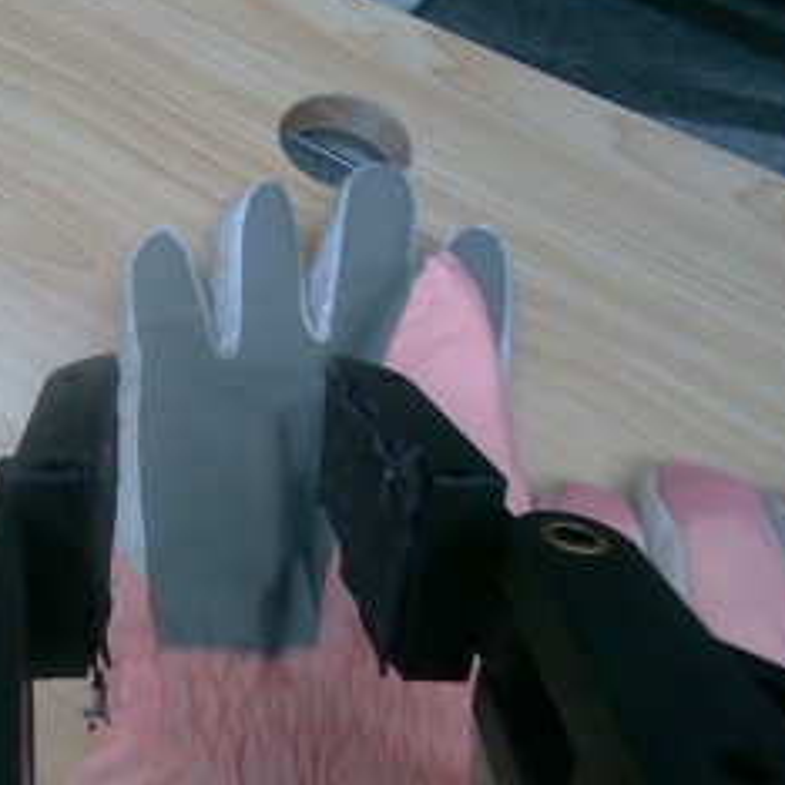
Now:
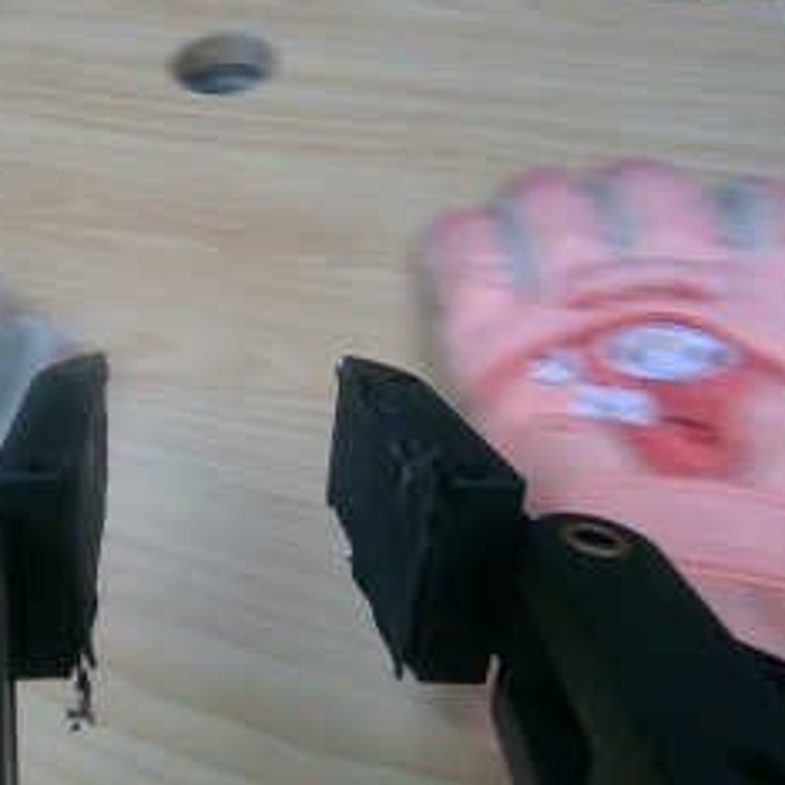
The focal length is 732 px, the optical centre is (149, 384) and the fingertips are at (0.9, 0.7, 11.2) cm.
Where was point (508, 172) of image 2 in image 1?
[658, 439]
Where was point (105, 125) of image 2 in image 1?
[174, 175]
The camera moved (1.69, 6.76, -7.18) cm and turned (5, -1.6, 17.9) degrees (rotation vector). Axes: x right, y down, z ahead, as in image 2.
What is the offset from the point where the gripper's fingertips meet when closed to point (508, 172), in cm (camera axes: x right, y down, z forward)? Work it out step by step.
Same point in image 1: (658, 439)
Lens distortion: small
With the camera's turn undone = (658, 439) rotated by (-5, 1.6, -17.9) degrees = (691, 338)
Shift in x = 691 - 508 = 183 px
Pixels from centre = 691 - 149 = 542 px
Depth = (focal length * move right - pixels from centre * move ahead) / shift = (732 * 1.69 - 542 * (-7.18)) / 183 = (1237.08 - (-3891.56)) / 183 = 5128.64 / 183 = 28.0 cm
Right of the camera = (x - centre x) * depth / focal length = (508 - 149) * 28.0 / 732 = 13.7 cm
Down from the camera = (y - centre y) * depth / focal length = (172 - 384) * 28.0 / 732 = -8.1 cm
From the fingertips = (right, down, depth) - fingertips = (13.7, -8.1, 28.0) - (0.9, 0.7, 11.2) = (12.8, -8.8, 16.8) cm
Between the fingers? no
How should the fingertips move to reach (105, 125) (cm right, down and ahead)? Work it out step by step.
Same point in image 1: (174, 175)
Lens distortion: small
With the camera's turn undone = (174, 175) rotated by (-5, 1.6, -17.9) degrees = (139, 241)
Shift in y = 241 - 125 = 116 px
Pixels from centre = 241 - 384 = -143 px
Depth = (focal length * move down - pixels from centre * move ahead) / shift = (732 * 6.76 - (-143) * (-7.18)) / 116 = (4948.32 - 1026.74) / 116 = 3921.58 / 116 = 33.8 cm
Right of the camera = (x - centre x) * depth / focal length = (105 - 149) * 33.8 / 732 = -2.0 cm
Down from the camera = (y - centre y) * depth / focal length = (125 - 384) * 33.8 / 732 = -12.0 cm
From the fingertips = (right, down, depth) - fingertips = (-2.0, -12.0, 33.8) - (0.9, 0.7, 11.2) = (-2.9, -12.7, 22.6) cm
Between the fingers? no
